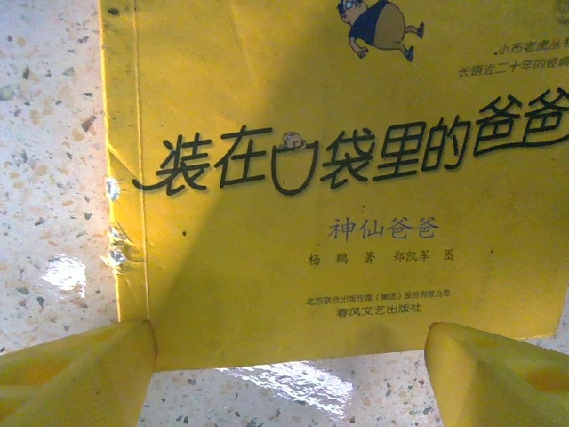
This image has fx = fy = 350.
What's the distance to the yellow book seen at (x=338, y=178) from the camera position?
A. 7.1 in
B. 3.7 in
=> B. 3.7 in
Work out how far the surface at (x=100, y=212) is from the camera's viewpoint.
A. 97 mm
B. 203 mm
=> A. 97 mm
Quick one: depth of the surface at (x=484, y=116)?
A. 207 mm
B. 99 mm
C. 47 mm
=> B. 99 mm
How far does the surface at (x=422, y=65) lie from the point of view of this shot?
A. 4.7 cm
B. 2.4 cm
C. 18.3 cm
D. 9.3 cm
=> D. 9.3 cm
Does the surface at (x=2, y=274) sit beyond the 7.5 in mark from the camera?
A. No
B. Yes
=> A. No
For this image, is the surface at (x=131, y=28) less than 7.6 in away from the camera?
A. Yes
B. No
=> A. Yes
